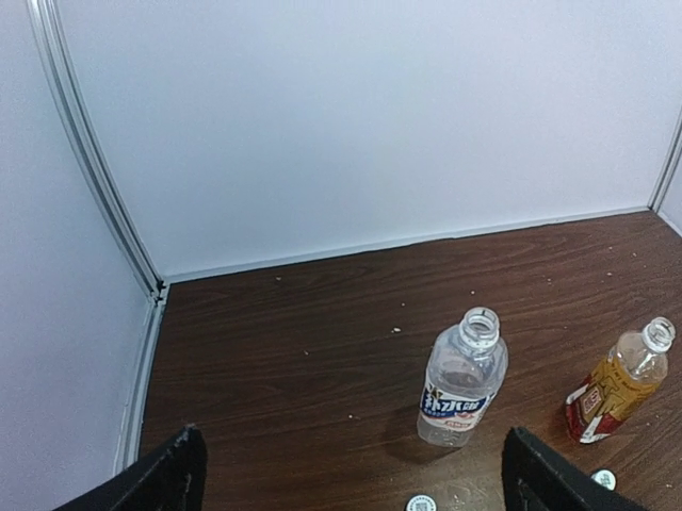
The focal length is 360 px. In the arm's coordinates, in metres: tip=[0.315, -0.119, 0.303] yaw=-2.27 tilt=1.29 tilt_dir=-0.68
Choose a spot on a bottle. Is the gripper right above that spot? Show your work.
Bottle: at (467, 362)
Spot straight below the gripper: below the image
Gap right in the image ≈ 0.078 m
Gap up in the image ≈ 0.111 m
Image right, in the arm's axes = (cos(yaw), sin(yaw)) = (cos(-2.27), sin(-2.27)) = (-0.644, -0.765)
Image up, in the arm's axes = (-sin(yaw), cos(yaw)) = (0.765, -0.644)
Move = gap right * image right + gap up * image up = 0.078 * (-0.644, -0.765) + 0.111 * (0.765, -0.644) = (0.035, -0.131) m
Goal = tip + move = (0.315, -0.119) + (0.035, -0.131) = (0.350, -0.250) m
Distance to move = sqrt(0.035^2 + (-0.131)^2) = 0.136 m
Lined up (within 0.02 m)? 0.136 >= 0.02, so no
